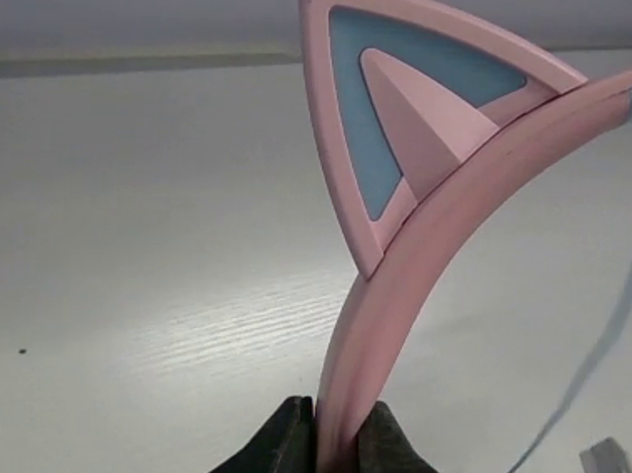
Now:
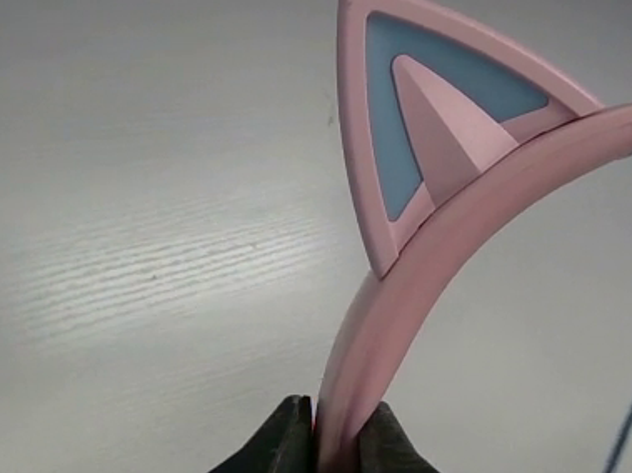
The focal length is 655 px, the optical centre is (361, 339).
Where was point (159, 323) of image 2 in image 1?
hidden
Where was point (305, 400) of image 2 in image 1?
on the gripper
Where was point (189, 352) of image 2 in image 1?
hidden
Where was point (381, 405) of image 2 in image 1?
on the gripper
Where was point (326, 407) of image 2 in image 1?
on the gripper
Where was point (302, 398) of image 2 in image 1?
on the gripper
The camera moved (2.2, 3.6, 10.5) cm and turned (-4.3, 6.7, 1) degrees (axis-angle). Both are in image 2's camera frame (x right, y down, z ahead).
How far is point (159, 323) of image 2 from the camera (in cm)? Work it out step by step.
Same point in image 1: hidden, so can't triangulate
Depth by eye ≈ 41.6 cm
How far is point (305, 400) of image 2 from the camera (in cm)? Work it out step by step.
Same point in image 1: it moves with the camera, so can't triangulate
Depth by eye ≈ 14.5 cm
